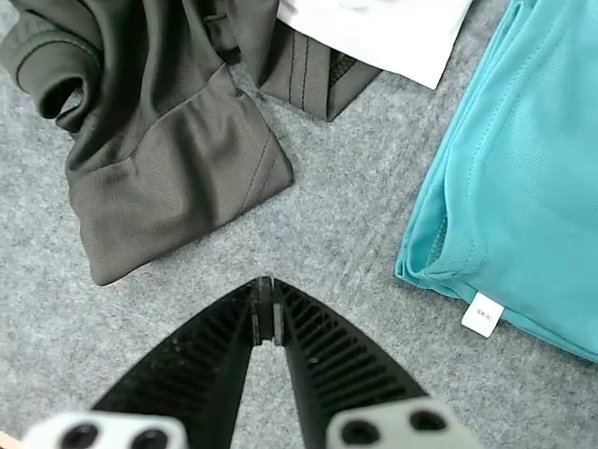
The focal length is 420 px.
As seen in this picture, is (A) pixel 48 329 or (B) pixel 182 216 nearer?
(B) pixel 182 216

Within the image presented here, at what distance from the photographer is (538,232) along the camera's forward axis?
182mm

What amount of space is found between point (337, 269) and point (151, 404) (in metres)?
0.134

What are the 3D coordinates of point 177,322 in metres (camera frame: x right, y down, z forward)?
(-0.055, 0.051, 0.215)

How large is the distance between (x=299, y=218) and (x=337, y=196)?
0.021 meters

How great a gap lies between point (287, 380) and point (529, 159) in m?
0.150

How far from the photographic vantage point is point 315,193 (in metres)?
0.202

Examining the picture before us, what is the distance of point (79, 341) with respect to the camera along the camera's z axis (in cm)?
22.0

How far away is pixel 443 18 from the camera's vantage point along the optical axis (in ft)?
0.590

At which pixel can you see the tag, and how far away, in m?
(483, 312), 0.186 m

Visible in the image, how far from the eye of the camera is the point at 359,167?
19.9cm

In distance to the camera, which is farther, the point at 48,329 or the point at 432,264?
the point at 48,329

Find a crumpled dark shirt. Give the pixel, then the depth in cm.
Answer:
(160, 139), 17.9 cm

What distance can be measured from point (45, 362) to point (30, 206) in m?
0.082

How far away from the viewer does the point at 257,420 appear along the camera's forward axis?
0.218m

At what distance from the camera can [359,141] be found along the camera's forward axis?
0.197 metres

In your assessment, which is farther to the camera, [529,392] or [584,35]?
[529,392]

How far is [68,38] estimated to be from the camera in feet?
0.530

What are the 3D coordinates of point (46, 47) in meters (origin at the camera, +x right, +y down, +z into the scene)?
(-0.090, -0.065, 0.160)
